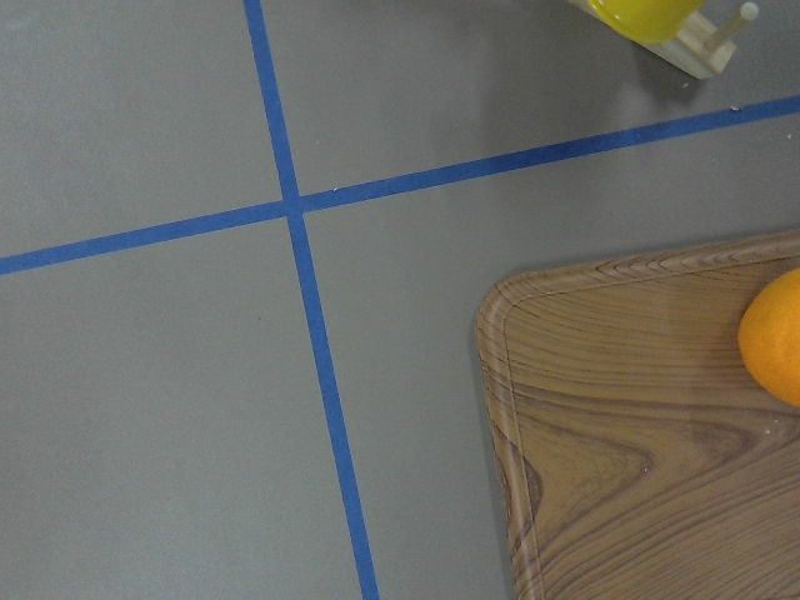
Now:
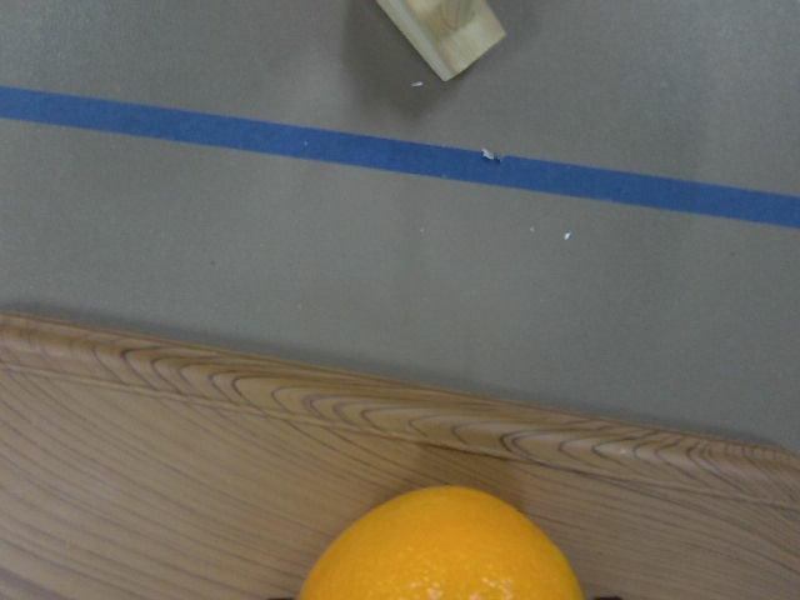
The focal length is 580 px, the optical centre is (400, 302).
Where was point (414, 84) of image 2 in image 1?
[683, 86]
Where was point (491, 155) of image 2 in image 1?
[737, 108]
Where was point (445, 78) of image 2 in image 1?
[702, 77]
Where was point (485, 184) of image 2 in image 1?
[737, 124]
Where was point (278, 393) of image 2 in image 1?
[683, 261]
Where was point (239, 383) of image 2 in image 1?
[662, 263]
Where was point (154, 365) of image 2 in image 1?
[616, 269]
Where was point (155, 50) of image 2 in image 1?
[545, 115]
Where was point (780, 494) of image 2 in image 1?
out of view
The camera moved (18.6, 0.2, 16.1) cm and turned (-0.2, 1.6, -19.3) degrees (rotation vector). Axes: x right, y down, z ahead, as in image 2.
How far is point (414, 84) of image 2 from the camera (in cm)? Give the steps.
In image 1: (683, 86)
Lens distortion: small
Without the rotation = (683, 86) rotated by (0.2, -1.6, 19.3) degrees = (718, 189)
Disparity in x = 718 − 414 = 304 px
Pixels from centre = 718 − 400 = 318 px
Depth = (focal length × move right − pixels from centre × move ahead) ÷ disparity = (580 × 18.6 − 318 × 16.1) ÷ 304 = (10788 − 5119.8) ÷ 304 = 5668.2 ÷ 304 = 18.6 cm
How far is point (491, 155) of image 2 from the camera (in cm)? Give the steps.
In image 1: (737, 108)
Lens distortion: small
Without the rotation = (737, 108) rotated by (0.2, -1.6, 19.3) degrees = (761, 227)
Disparity in x = 761 − 491 = 270 px
Pixels from centre = 761 − 400 = 361 px
Depth = (focal length × move right − pixels from centre × move ahead) ÷ disparity = (580 × 18.6 − 361 × 16.1) ÷ 270 = (10788 − 5812.1) ÷ 270 = 4975.9 ÷ 270 = 18.4 cm
